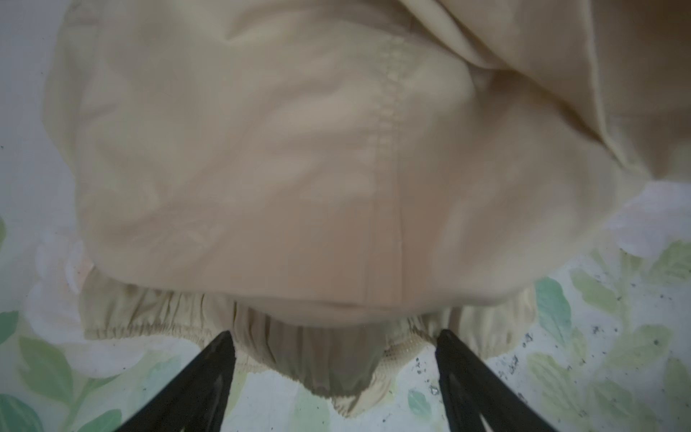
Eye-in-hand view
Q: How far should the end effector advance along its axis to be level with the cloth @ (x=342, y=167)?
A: approximately 2.6 cm
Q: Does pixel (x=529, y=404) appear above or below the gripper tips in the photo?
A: below
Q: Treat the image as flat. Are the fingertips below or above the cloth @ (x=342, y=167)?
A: below
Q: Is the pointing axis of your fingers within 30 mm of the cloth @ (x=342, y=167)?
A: no
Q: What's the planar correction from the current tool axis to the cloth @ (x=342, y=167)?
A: right by 0.3 cm / up by 6.0 cm
